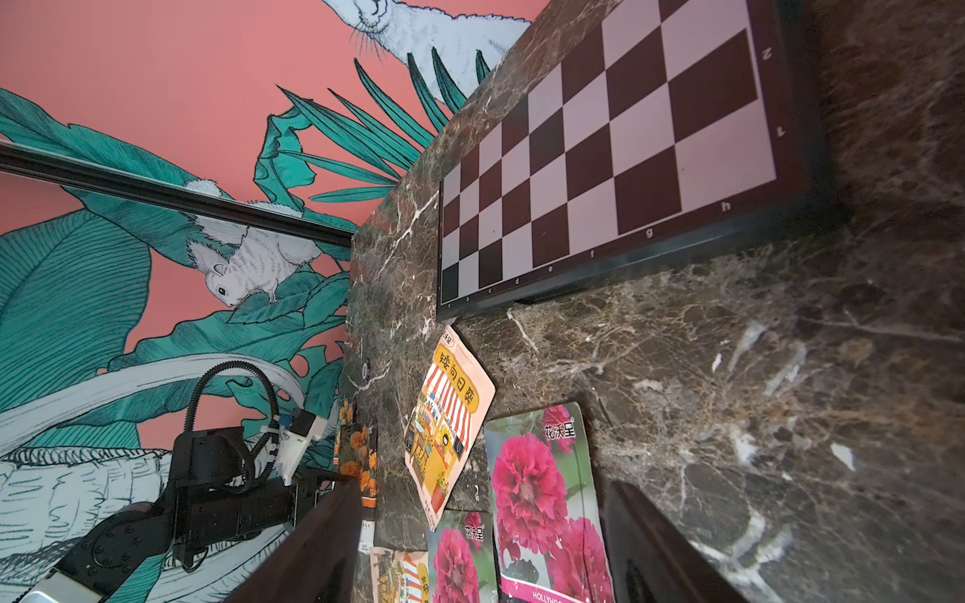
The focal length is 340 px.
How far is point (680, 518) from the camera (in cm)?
16.5
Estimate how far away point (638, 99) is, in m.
0.176
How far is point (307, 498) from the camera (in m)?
0.439
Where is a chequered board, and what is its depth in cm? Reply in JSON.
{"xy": [638, 143], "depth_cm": 17.3}
